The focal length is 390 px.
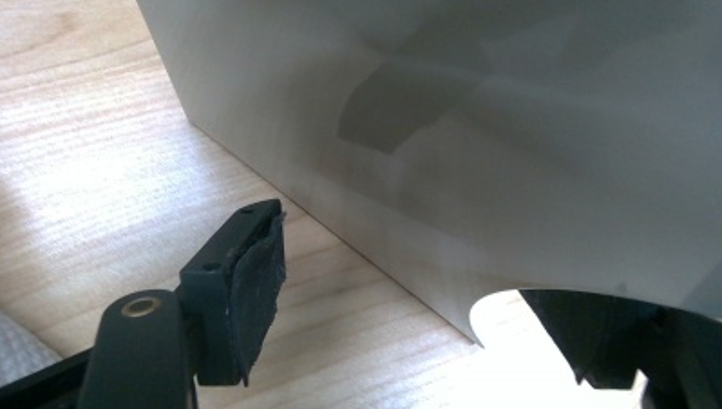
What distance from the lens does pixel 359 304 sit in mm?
142

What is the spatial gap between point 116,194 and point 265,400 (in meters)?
0.085

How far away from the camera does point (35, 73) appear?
0.453 ft

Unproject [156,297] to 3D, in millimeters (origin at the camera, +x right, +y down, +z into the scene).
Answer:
(-34, 16, 66)

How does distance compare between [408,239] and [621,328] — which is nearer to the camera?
[621,328]

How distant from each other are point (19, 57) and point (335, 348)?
0.496 feet

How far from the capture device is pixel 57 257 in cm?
12.5

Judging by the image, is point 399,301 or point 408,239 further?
point 399,301

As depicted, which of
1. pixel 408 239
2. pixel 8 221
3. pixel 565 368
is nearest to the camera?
pixel 408 239

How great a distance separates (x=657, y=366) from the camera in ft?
0.204

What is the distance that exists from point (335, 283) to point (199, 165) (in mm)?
65

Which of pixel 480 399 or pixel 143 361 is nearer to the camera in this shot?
pixel 143 361

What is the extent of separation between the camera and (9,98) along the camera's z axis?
0.134m

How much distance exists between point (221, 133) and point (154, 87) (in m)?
0.041

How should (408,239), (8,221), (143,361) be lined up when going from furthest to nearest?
(8,221), (408,239), (143,361)

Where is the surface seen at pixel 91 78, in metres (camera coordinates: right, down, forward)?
(-0.098, -0.046, 0.142)

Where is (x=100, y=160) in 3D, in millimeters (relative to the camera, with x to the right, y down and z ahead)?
(-90, -15, 135)

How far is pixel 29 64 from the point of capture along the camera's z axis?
5.46 inches

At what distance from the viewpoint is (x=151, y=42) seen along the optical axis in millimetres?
151

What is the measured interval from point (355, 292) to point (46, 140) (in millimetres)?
118

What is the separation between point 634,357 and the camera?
0.221 ft

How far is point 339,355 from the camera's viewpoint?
0.445 ft

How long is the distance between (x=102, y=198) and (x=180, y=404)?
0.111 meters
